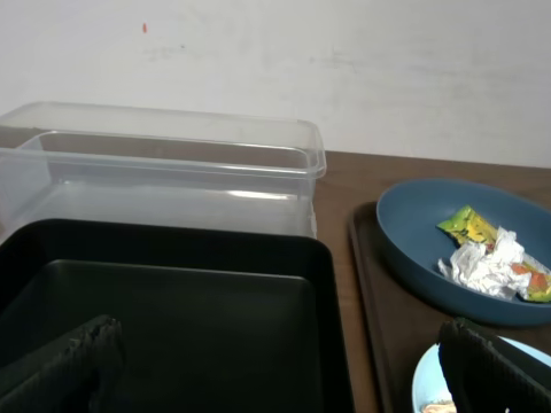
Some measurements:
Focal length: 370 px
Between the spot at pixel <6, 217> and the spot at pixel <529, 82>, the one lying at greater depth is the spot at pixel <529, 82>.
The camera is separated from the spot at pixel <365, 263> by 372 millimetres.
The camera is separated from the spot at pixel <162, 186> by 350 millimetres.
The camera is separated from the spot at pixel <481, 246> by 328 millimetres.
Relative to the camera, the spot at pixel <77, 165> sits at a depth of 338 millimetres.
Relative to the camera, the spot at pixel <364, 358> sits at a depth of 280 millimetres.
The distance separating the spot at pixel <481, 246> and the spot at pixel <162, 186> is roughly 295 millimetres.
